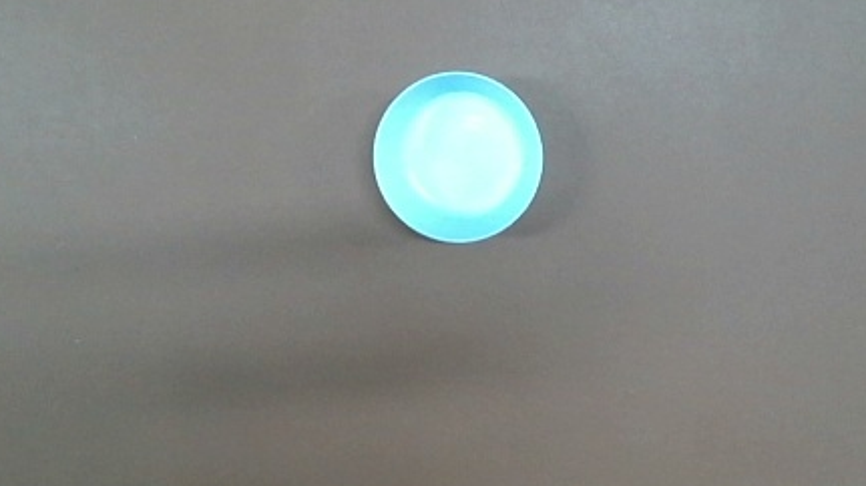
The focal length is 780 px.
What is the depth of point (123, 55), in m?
0.584
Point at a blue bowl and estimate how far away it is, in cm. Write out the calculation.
Position in the image: (459, 155)
Edges: (372, 158), (543, 158)
Span in the image = 543 − 372 = 171 px
Physical span ≈ 12.7 cm
Depth = focal length × physical span ÷ span in the image = 780 × 12.7 ÷ 171 = 57.9 cm
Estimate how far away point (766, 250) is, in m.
0.595
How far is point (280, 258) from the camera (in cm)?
61.6
